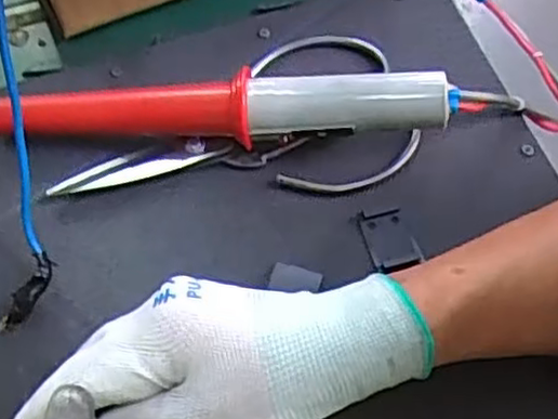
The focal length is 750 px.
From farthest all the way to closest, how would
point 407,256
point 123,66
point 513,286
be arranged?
point 123,66, point 407,256, point 513,286

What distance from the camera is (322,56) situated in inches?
18.03

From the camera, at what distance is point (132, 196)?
410 millimetres

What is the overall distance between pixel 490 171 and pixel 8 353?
0.274 m

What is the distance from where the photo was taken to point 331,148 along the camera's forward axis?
0.422m

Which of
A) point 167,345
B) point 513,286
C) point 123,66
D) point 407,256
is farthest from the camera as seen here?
point 123,66

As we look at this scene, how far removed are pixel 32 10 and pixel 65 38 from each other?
36mm

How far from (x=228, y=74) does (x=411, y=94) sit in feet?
0.462

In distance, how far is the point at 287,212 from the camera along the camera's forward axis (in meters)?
0.407

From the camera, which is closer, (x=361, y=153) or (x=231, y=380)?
(x=231, y=380)

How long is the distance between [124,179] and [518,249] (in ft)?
0.679

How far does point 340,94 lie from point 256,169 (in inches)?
2.53

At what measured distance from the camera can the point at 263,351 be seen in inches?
11.50

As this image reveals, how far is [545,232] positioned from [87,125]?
0.245m

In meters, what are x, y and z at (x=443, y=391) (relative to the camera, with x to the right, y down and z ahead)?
(0.076, 0.084, 0.351)

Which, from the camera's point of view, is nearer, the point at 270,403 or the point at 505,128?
the point at 270,403

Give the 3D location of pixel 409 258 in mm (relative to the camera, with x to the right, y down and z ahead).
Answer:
(67, 25, 386)

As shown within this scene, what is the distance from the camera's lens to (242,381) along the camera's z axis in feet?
0.959

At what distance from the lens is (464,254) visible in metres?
0.340

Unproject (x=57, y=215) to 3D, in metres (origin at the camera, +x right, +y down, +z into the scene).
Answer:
(-0.121, 0.004, 0.408)

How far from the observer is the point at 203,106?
40.5cm

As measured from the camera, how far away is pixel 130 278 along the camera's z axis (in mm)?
392

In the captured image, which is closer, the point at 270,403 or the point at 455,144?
the point at 270,403
